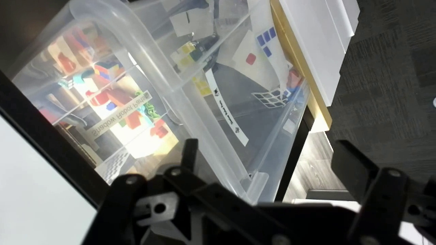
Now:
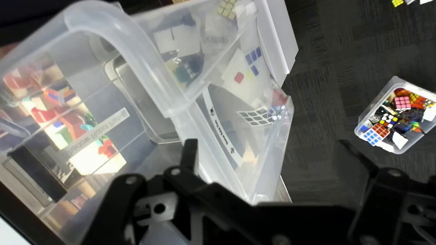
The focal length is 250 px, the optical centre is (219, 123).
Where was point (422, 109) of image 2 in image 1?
out of view
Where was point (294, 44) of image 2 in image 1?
[355, 4]
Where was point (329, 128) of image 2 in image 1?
[397, 103]
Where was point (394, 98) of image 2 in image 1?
out of view
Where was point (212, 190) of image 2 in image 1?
on the gripper
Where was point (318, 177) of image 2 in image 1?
[384, 159]
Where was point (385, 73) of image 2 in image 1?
out of view
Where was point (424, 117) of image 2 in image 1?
out of view
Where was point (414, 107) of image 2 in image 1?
out of view
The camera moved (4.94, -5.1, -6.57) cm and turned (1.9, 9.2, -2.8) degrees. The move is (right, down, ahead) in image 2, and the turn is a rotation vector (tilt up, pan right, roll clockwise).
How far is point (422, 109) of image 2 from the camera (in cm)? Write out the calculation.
In image 1: out of view, so can't triangulate
Depth ≈ 111.6 cm
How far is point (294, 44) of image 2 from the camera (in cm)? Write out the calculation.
In image 1: (355, 4)
Lens distortion: small
With the camera's turn undone = (355, 4) rotated by (-1.9, -9.2, 2.8) degrees = (310, 27)
Disparity in y = 27 − 44 = -17 px
Pixels from centre = 27 − 123 = -96 px
Depth = (focal length × move down − pixels from centre × move ahead) ÷ disparity = (250 × (-5.1) − (-96) × (-6.57)) ÷ (-17) = (-1275 − 630.72) ÷ (-17) = -1905.72 ÷ (-17) = 112.1 cm
